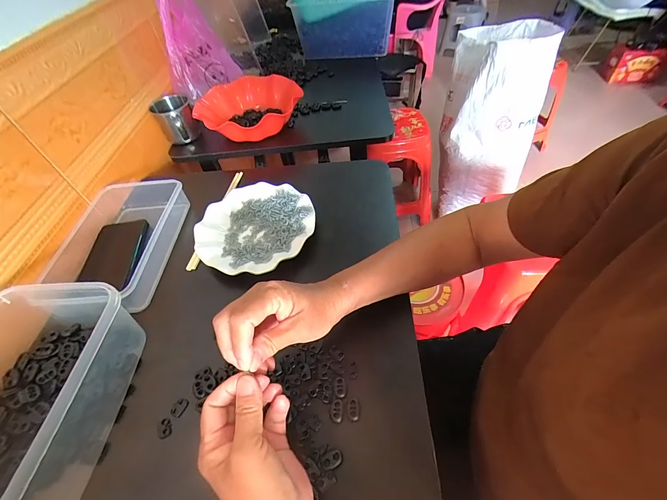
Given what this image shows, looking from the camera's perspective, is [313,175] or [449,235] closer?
[449,235]

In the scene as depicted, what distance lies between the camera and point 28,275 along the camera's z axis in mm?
414

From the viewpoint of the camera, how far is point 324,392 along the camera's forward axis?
0.33 m

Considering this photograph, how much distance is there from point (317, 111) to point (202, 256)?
1.565 feet

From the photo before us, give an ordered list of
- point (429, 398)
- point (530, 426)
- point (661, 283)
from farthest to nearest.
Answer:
point (429, 398)
point (530, 426)
point (661, 283)

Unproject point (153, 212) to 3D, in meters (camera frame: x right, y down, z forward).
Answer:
(-0.330, -0.069, 0.574)

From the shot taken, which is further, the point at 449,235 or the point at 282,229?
the point at 282,229

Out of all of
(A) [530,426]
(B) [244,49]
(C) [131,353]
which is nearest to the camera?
(A) [530,426]

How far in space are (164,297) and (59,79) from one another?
1.245 feet

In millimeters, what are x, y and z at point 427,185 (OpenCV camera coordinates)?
(418, -287, 1394)

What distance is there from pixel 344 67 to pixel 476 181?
0.69 metres

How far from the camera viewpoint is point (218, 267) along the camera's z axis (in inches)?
17.13

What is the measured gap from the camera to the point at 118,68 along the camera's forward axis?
61.9cm

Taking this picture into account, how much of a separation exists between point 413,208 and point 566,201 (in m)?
1.15

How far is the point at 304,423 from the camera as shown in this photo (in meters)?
0.32

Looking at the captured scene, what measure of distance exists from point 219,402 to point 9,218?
15.16 inches

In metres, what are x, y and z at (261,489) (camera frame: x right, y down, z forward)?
(-0.048, 0.161, 0.209)

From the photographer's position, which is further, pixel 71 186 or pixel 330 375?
pixel 71 186

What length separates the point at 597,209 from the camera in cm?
26.6

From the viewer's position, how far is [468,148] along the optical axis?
3.962 ft

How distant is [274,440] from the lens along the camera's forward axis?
27.2 cm

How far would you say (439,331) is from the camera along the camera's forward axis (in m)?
0.86

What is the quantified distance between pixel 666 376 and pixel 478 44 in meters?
1.28
